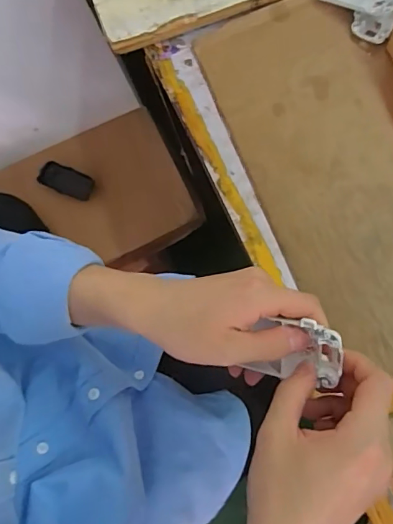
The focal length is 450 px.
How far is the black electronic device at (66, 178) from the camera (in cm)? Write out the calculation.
Opposite edges: (39, 169), (93, 192)
Actual span: about 11.9 cm
Span in the image = sqrt((93 - 39)^2 + (192 - 169)^2) = 59 px
Depth = focal length * actual span / span in the image = 450 * 11.9 / 59 = 90.8 cm
